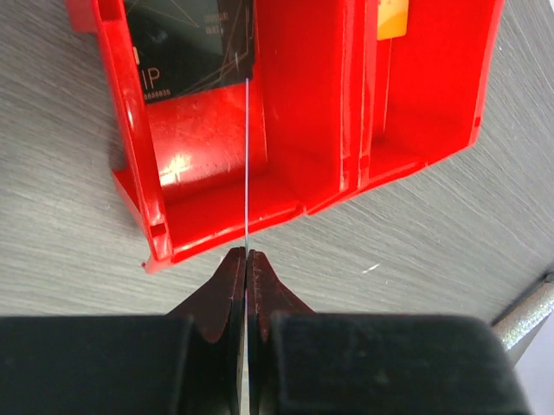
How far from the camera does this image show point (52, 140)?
197 mm

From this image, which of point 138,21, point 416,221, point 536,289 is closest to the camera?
point 138,21

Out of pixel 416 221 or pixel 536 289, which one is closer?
pixel 416 221

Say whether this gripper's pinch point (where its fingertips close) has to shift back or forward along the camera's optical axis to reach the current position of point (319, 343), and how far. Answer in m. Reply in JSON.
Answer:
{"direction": "back", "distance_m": 0.116}

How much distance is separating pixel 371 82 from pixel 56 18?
6.42 inches

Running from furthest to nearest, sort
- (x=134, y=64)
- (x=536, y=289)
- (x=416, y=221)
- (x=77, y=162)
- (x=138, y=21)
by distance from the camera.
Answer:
(x=536, y=289) > (x=416, y=221) > (x=77, y=162) > (x=138, y=21) > (x=134, y=64)

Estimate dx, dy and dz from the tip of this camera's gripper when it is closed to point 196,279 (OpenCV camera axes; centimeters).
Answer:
(-4.9, 3.8, 14.0)

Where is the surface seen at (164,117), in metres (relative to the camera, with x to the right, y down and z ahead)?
(-0.069, -0.055, 0.223)

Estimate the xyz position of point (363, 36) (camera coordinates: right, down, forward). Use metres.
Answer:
(0.042, -0.084, 0.186)

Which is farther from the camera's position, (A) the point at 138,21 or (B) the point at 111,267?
(B) the point at 111,267

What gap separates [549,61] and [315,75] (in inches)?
15.06

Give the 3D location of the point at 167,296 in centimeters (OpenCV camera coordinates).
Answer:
(-8.4, 6.8, 28.0)

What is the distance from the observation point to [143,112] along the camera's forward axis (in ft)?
0.475

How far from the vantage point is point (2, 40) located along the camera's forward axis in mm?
169

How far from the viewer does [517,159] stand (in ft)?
1.623

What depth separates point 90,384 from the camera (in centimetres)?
2.9

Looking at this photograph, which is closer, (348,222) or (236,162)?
(236,162)

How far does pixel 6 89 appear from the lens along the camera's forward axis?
17.7 centimetres

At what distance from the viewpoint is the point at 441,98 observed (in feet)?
0.931

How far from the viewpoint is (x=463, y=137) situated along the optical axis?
0.280 meters

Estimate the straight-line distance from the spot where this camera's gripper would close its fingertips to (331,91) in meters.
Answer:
0.106

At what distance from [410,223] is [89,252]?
0.326 meters

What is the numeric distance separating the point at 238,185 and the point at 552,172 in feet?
1.715

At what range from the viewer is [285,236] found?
0.323 meters

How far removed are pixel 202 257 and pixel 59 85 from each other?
15.1 centimetres

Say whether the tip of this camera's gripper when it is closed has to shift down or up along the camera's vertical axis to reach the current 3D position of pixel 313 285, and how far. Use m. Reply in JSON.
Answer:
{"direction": "down", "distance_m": 0.058}

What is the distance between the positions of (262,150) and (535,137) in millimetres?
410
